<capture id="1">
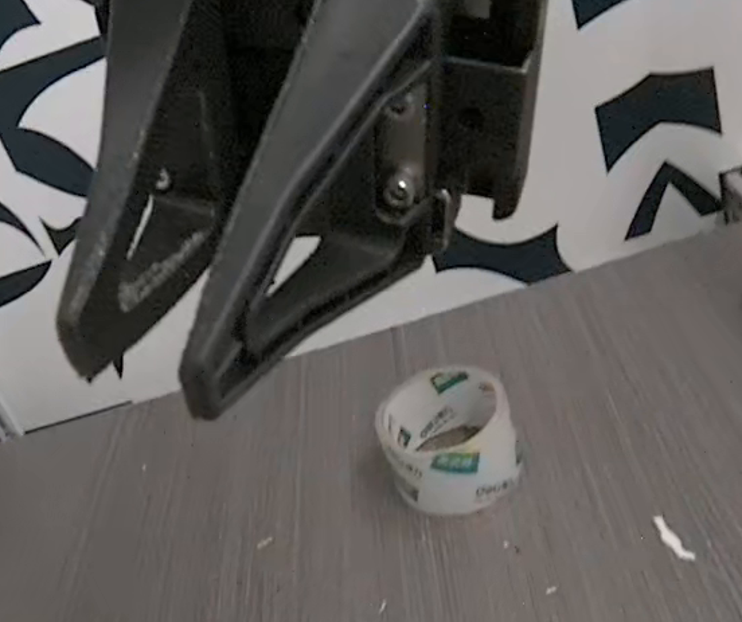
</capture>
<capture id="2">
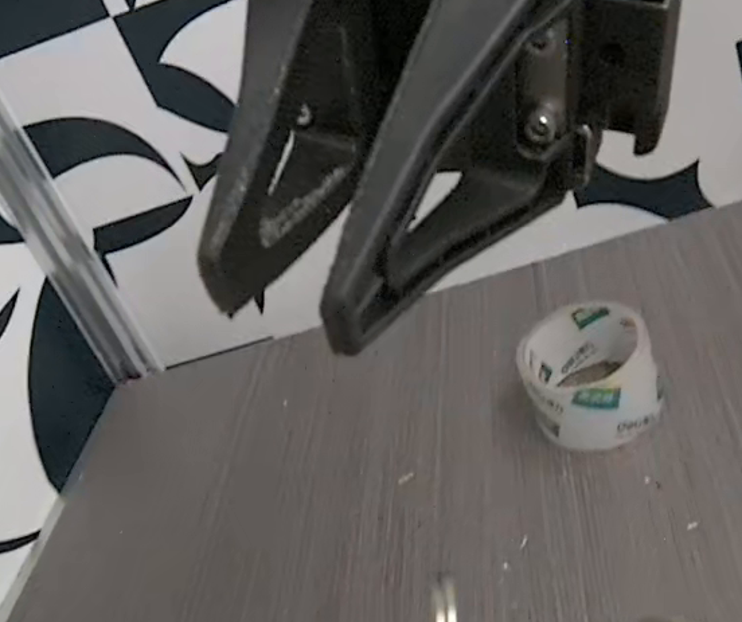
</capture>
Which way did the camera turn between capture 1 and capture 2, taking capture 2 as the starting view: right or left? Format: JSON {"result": "right"}
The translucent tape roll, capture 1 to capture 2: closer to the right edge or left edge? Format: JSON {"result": "right edge"}
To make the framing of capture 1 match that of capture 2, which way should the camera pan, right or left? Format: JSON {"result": "left"}
